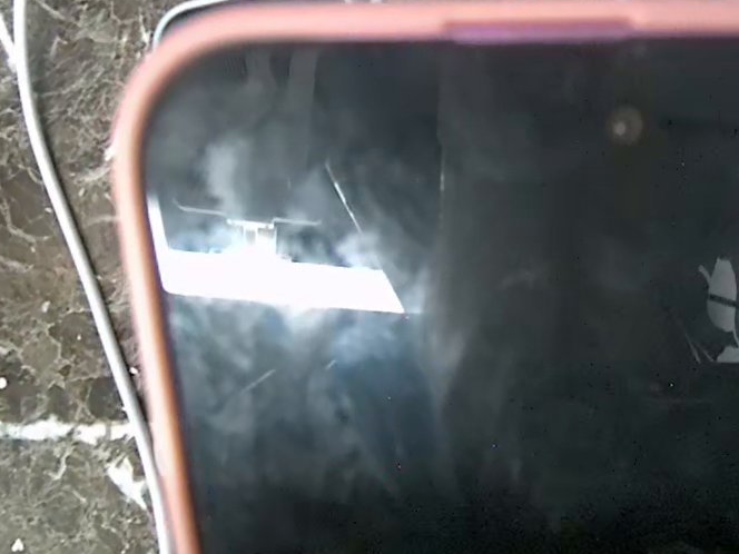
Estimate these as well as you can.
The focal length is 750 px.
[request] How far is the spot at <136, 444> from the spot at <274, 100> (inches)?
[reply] 9.1 in
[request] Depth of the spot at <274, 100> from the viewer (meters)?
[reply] 0.068 m
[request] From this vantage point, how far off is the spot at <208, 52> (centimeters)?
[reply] 7.0 cm
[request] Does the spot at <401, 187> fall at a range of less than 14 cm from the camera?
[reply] yes
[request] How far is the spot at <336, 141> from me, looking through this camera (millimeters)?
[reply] 68 mm
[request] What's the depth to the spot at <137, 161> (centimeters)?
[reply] 7.3 cm
